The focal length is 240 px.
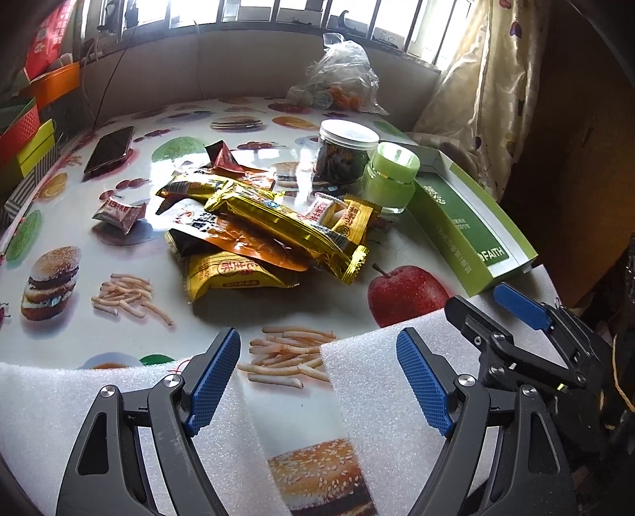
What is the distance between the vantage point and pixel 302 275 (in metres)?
0.19

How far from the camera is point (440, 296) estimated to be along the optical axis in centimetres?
19.8

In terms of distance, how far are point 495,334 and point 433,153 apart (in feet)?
1.17

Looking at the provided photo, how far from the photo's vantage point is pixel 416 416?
0.12 meters

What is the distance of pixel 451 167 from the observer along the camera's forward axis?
33.9 cm

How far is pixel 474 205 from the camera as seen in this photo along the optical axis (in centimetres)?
31.2

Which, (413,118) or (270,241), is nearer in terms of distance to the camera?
(270,241)

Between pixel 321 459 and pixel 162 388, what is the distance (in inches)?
3.81

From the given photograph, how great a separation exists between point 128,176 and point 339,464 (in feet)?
1.19

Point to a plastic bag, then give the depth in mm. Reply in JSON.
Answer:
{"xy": [341, 83], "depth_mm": 446}

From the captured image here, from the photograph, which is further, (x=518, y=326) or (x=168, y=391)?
(x=518, y=326)

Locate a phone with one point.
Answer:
(109, 149)

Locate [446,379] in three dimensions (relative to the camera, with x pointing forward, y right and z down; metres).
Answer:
(0.072, 0.047, 0.041)

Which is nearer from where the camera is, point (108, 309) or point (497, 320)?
point (108, 309)

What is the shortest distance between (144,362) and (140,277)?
0.228 feet

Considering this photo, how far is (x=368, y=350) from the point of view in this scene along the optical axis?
0.15m

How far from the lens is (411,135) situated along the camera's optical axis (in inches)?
26.30

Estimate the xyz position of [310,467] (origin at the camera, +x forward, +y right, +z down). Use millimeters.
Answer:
(103, -3, 112)

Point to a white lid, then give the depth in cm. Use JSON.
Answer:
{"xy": [349, 132], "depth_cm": 24.4}

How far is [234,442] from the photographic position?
10.3 cm
